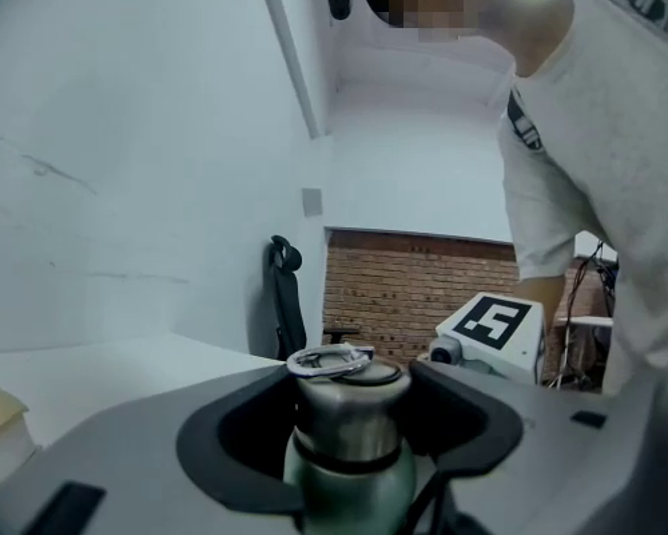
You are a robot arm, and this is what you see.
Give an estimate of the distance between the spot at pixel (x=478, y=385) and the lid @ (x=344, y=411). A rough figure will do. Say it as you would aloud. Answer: Six centimetres
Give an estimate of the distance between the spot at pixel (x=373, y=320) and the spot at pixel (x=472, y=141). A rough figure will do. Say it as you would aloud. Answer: Two hundred nine centimetres
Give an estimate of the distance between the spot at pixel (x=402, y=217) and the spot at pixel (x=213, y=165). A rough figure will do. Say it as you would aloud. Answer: One hundred forty-two centimetres
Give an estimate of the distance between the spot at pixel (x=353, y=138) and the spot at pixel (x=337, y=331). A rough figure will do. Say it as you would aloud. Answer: One hundred seventy-two centimetres
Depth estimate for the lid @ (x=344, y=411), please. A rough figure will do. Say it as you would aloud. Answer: Eight centimetres
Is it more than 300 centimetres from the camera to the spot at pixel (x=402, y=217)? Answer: No
